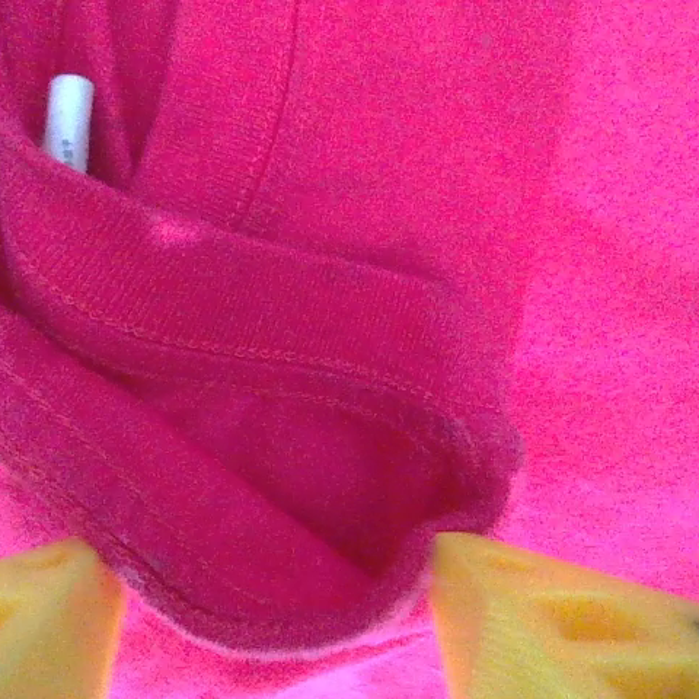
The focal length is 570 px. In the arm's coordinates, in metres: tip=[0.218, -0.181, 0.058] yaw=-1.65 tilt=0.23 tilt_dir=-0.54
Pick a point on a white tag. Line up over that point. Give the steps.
White tag: pixel (67, 120)
Spot straight below the gripper: (267, 518)
Error right in the image ≈ -0.034 m
Error up in the image ≈ 0.072 m
Image right, in the arm's axes = (cos(yaw), sin(yaw)) = (cos(-1.65), sin(-1.65)) = (-0.079, -0.997)
Image up, in the arm's axes = (-sin(yaw), cos(yaw)) = (0.997, -0.079)
Move = error right · image right + error up · image up = -0.034 · (-0.079, -0.997) + 0.072 · (0.997, -0.079) = (0.074, 0.028) m
Target = tip + move = (0.218, -0.181) + (0.074, 0.028) = (0.292, -0.153) m
Distance to move = √(0.074² + 0.028²) = 0.079 m
Lined up before moving (within 0.02 m)? 0.079 ≥ 0.02, so no
